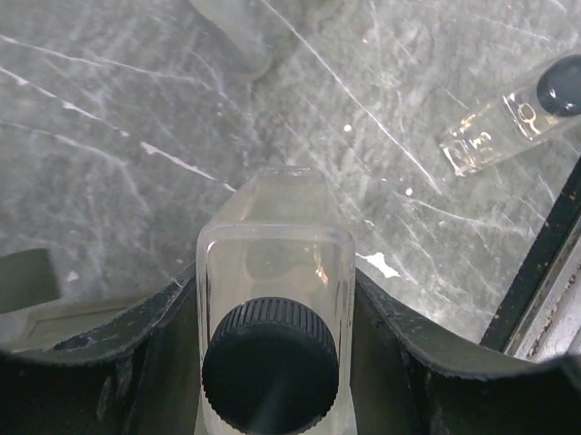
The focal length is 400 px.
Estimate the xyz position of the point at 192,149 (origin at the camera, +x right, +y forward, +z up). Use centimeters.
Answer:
(-11.3, 46.1, 7.8)

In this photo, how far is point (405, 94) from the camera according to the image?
0.43 m

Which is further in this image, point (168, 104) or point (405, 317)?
point (168, 104)

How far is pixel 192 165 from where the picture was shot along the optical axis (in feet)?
1.51

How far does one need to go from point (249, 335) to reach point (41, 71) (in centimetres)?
53.8

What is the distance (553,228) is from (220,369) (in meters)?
0.43

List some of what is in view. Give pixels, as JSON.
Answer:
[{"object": "clear square bottle", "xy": [274, 318]}]

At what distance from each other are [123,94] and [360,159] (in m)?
0.29

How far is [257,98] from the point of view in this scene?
45.4cm

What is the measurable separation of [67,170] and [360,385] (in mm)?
482

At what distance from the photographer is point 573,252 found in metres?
0.41

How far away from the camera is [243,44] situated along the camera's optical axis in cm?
36.9

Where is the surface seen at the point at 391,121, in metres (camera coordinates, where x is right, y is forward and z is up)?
(0.109, 0.435, 0.103)

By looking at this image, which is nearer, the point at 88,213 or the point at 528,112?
the point at 528,112

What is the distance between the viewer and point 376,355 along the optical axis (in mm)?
88

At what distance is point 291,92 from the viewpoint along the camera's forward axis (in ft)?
1.48

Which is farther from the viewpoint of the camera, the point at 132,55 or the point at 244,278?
the point at 132,55

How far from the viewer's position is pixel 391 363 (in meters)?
0.08
